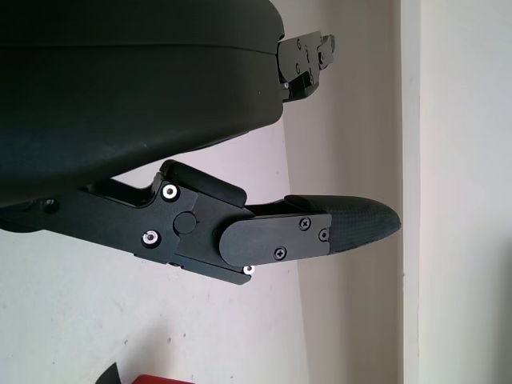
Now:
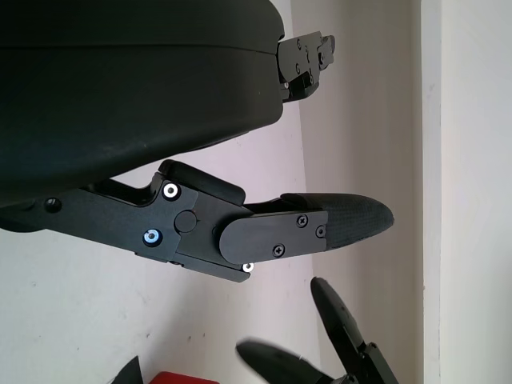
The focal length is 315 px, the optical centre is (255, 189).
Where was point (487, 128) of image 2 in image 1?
[465, 121]
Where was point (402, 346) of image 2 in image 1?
[383, 331]
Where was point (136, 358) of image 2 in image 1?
[114, 364]
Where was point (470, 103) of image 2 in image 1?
[449, 97]
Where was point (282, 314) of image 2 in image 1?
[266, 307]
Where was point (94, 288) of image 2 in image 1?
[67, 303]
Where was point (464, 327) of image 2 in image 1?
[441, 312]
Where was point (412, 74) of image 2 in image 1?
[392, 68]
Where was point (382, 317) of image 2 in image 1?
[365, 304]
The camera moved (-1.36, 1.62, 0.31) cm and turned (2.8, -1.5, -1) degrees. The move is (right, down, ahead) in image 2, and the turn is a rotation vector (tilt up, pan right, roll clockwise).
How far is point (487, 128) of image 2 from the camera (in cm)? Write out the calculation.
Same point in image 1: (465, 121)
Lens distortion: small
Corrected for the turn = (465, 121) rotated by (-2.8, 1.5, 1) degrees = (476, 140)
Parallax in y = 140 - 128 = 12 px
Pixels from centre = 140 - 189 = -49 px
Depth = (focal length * move down - pixels from centre * move ahead) / parallax = (315 * 1.62 - (-49) * 0.31) / 12 = (510.3 - (-15.19)) / 12 = 525.49 / 12 = 43.8 cm
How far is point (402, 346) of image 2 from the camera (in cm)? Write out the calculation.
Same point in image 1: (383, 331)
Lens distortion: small
Corrected for the turn = (383, 331) rotated by (-2.8, 1.5, 1) degrees = (393, 354)
Parallax in x = 393 - 402 = -9 px, too small to triangulate
Depth by eye ~ 55.1 cm
